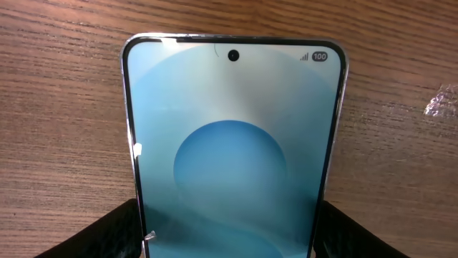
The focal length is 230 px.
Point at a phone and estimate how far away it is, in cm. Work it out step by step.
Position in the image: (232, 97)
Opposite edges: (129, 145), (332, 145)
Apparent size = 332 - 129 = 203 px
Real size: about 7.0 cm
Depth = focal length * real size / apparent size = 230 * 7.0 / 203 = 7.9 cm
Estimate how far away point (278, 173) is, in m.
0.082
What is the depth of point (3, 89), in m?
0.101
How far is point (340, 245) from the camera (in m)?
0.073
